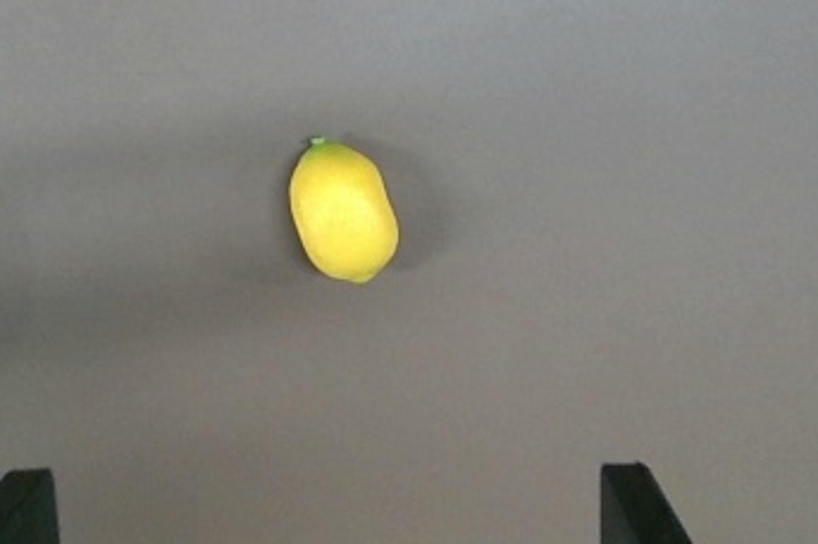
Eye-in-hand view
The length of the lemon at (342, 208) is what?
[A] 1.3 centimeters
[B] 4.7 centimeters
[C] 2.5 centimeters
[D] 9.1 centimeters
D
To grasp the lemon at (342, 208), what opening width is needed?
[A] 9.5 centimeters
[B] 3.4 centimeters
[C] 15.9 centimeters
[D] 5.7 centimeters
D
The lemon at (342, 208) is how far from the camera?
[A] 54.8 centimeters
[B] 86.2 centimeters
A
